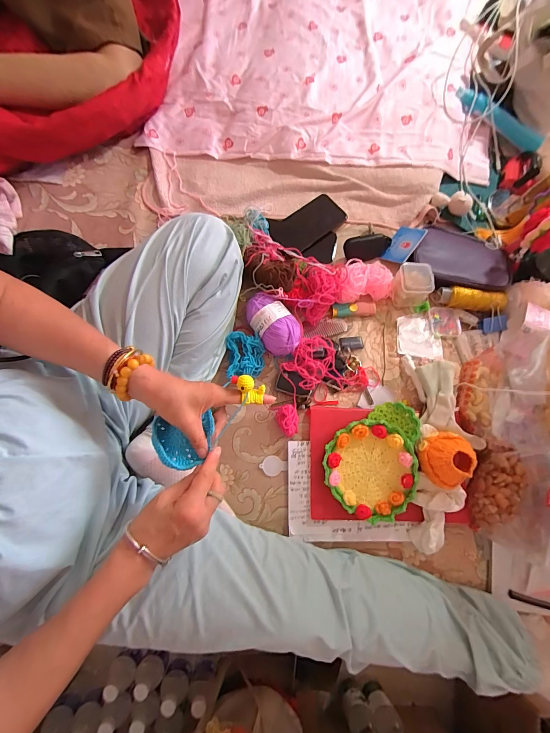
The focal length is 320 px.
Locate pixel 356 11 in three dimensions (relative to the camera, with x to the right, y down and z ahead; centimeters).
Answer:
(19.6, -84.7, 75.7)

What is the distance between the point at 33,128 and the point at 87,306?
1.160 ft

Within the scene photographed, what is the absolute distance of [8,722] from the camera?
266 millimetres

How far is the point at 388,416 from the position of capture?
532 mm

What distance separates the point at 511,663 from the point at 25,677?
0.571 m

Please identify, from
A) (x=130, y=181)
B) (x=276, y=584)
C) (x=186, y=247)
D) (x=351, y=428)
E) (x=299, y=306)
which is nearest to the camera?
(x=276, y=584)

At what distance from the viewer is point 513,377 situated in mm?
567

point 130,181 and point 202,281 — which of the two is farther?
point 130,181

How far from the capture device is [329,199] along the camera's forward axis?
651mm

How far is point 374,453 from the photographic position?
0.514 m

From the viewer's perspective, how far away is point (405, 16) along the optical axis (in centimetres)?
79.1

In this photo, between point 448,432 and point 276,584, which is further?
point 448,432

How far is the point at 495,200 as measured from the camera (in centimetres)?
70.5

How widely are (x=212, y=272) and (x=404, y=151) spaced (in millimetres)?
510

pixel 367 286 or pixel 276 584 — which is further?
pixel 367 286

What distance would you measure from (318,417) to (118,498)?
317 millimetres

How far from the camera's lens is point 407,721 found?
0.888 metres

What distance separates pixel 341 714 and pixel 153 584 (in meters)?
0.871

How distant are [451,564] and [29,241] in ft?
2.968

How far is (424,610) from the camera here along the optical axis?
1.461 ft

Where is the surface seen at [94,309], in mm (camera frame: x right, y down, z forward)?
(-259, -82, 456)

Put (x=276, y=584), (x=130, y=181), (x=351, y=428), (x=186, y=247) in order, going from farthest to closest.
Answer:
1. (x=130, y=181)
2. (x=351, y=428)
3. (x=186, y=247)
4. (x=276, y=584)

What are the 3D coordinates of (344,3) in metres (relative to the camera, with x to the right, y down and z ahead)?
(0.172, -0.896, 0.782)
